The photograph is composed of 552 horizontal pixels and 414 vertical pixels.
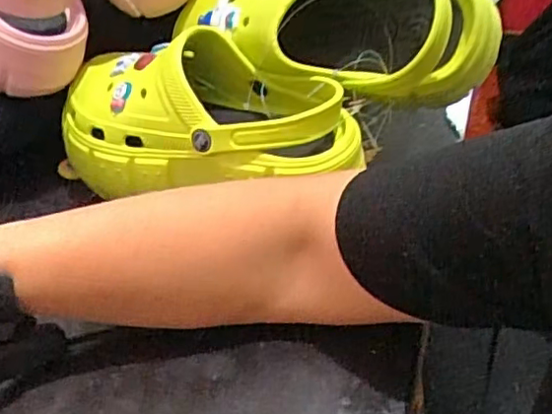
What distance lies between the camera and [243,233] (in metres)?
0.354

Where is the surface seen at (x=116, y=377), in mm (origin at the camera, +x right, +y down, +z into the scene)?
(-97, 104, 373)

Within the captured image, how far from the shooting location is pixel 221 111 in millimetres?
508

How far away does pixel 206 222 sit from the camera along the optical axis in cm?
35.2

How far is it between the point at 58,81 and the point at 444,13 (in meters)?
0.295

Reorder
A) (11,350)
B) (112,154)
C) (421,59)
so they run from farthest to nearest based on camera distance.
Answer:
(112,154), (421,59), (11,350)

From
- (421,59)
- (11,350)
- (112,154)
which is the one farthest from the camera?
(112,154)

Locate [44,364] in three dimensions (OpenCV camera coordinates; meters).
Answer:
(-0.140, 0.095, 0.369)

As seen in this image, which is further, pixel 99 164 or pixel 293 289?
pixel 99 164

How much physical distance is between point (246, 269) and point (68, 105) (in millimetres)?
242

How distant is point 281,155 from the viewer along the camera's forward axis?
0.419m

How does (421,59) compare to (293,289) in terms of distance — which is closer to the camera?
(293,289)

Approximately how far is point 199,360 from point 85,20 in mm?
287

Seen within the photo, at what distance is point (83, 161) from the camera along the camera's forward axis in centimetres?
48.9

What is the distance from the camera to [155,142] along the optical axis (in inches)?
17.90

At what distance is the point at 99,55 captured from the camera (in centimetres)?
52.6

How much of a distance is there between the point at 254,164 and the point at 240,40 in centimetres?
11.8

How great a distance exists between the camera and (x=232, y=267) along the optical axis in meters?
0.357

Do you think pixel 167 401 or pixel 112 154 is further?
pixel 112 154

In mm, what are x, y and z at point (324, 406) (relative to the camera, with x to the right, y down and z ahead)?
(27, 112, 348)

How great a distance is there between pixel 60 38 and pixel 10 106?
0.079 m

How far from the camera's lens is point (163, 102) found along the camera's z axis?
44.3 centimetres
